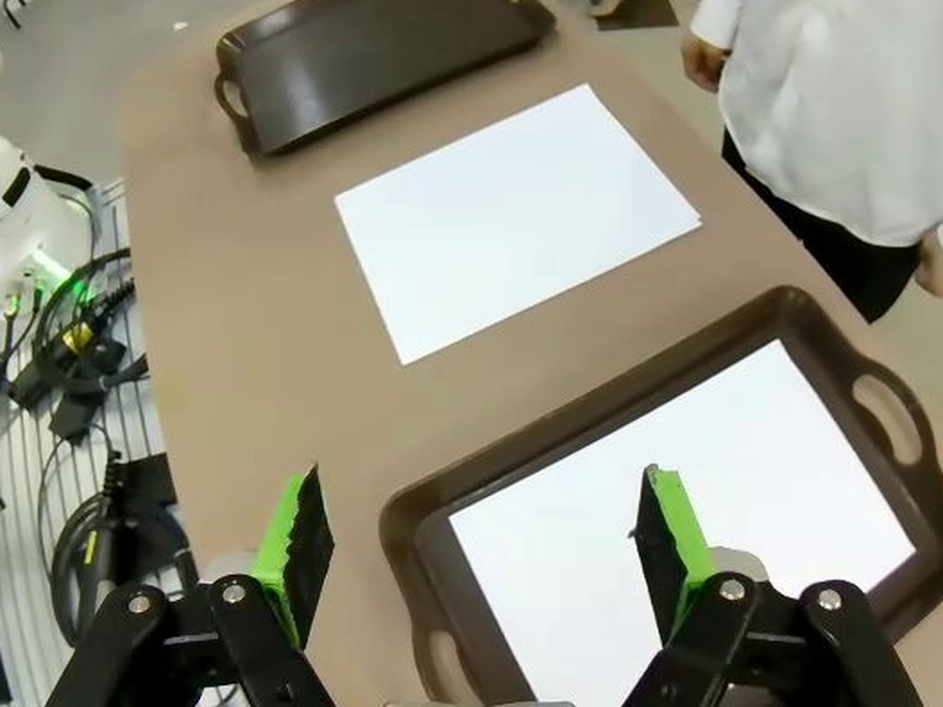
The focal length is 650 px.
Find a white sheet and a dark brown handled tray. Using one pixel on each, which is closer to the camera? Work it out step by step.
White sheet: at (537, 204), depth ≈ 60.3 cm
Dark brown handled tray: at (437, 582), depth ≈ 44.0 cm
Comparison: 44.0 < 60.3
Closer: dark brown handled tray
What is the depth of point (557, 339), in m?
0.531
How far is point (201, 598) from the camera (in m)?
0.098
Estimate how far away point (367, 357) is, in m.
0.550
